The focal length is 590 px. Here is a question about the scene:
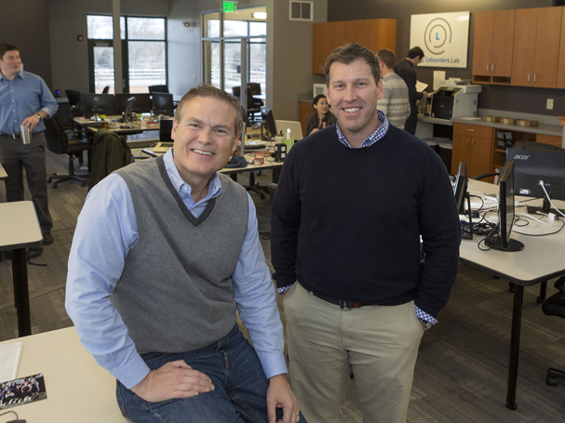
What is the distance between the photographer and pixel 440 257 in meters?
1.90

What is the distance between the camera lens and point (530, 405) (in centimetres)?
287

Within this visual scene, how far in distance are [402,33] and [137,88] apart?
7.83m

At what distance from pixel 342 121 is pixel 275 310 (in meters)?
0.63

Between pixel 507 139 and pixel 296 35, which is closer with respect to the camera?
pixel 507 139

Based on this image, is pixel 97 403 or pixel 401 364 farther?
pixel 401 364

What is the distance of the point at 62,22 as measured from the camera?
514 inches

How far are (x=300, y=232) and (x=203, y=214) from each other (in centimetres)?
56

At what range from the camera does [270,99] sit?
1028cm

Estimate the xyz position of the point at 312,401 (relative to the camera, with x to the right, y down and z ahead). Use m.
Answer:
(0.11, 0.68, 2.11)

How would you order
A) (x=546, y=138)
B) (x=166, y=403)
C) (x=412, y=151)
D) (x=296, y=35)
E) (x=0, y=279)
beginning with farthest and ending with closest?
(x=296, y=35)
(x=546, y=138)
(x=0, y=279)
(x=412, y=151)
(x=166, y=403)

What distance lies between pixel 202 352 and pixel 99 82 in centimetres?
1344

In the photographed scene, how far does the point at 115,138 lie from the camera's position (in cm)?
564

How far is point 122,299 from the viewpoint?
1.52 meters

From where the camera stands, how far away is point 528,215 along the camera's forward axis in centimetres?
362

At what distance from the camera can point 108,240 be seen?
1.41m

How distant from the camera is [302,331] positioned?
2067mm

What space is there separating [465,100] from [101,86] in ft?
30.2

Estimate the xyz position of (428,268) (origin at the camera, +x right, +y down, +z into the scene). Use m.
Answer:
(0.48, 0.19, 1.92)

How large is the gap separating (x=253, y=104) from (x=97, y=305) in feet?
32.3

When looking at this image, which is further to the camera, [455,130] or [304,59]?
[304,59]

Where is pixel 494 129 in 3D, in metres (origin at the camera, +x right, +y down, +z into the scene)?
(2.70, -1.04, 7.44)

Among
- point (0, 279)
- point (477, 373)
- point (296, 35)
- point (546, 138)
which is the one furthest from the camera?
point (296, 35)
